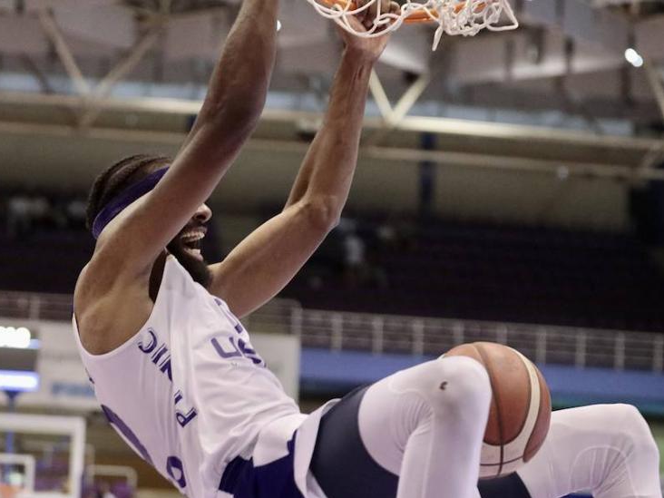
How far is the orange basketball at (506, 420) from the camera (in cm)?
276.6
